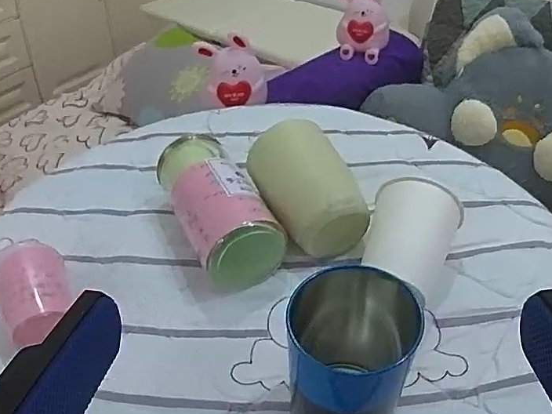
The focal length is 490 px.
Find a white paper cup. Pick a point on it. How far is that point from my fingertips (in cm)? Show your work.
Where the fingertips would meet: pixel (316, 281), depth ≈ 13.1 cm
White paper cup: pixel (412, 230), depth ≈ 33.6 cm
Forward = object depth - fingertip depth = 33.6 - 13.1 = 20.5 cm
Right of the fingertips ≈ 6.8 cm
Down from the fingertips ≈ 1.8 cm
Straight-line distance = sqrt(forward^2 + right^2 + down^2) = sqrt(20.5^2 + 6.8^2 + 1.8^2) = 21.7 cm
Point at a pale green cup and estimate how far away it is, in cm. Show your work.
Pixel: (309, 185)
Edge pixels: (268, 128), (351, 249)
Span in the image = sqrt((351 - 268)^2 + (249 - 128)^2) = 147 px
Real span ≈ 12.2 cm
Depth = focal length * real span / span in the image = 490 * 12.2 / 147 = 40.7 cm
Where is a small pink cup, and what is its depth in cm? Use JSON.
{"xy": [27, 287], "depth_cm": 28.7}
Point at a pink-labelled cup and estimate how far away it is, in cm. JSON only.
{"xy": [228, 216], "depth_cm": 33.9}
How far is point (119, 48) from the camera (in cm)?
202.2
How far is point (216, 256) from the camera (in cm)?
33.3
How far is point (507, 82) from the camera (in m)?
0.868
